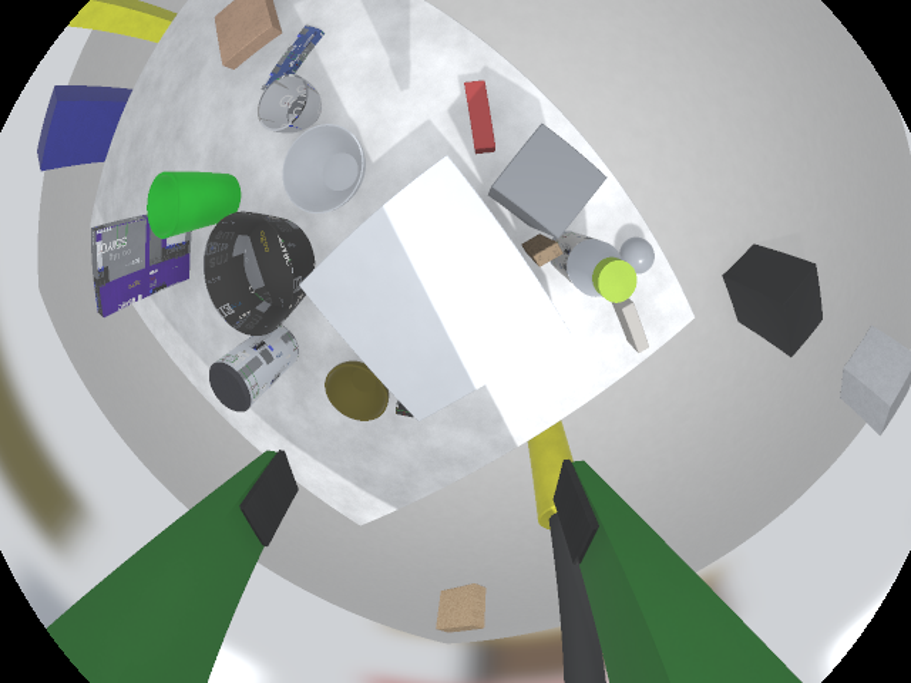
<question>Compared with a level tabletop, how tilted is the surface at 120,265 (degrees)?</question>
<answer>90</answer>
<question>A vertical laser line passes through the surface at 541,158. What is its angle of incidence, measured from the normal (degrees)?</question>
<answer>0</answer>
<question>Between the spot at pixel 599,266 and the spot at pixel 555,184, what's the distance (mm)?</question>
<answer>63</answer>
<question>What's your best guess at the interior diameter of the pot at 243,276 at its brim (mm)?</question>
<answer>140</answer>
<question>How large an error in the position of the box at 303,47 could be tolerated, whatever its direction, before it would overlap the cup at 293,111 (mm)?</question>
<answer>21</answer>
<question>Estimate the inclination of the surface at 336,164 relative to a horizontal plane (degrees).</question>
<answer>1</answer>
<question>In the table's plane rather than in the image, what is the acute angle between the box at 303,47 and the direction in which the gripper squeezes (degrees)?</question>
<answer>53</answer>
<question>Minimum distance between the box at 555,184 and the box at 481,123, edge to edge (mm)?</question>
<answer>21</answer>
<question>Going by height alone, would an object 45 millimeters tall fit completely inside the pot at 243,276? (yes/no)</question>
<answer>yes</answer>
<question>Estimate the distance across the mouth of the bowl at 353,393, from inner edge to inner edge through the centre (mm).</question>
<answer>79</answer>
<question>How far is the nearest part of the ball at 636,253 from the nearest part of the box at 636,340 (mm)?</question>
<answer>28</answer>
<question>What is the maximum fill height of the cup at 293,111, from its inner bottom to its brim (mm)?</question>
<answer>46</answer>
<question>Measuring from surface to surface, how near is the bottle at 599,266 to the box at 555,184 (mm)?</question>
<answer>28</answer>
